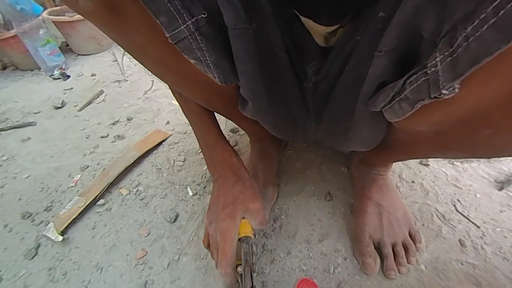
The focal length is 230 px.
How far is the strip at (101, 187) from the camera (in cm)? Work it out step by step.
Edge pixels: (48, 236), (160, 129)
True span ≈ 33.6 cm
Span in pixels = √((160 − 48)² + (236 − 129)²) = 155 px
Depth = focal length × true span ÷ span in pixels = 230 × 33.6 ÷ 155 = 49.9 cm
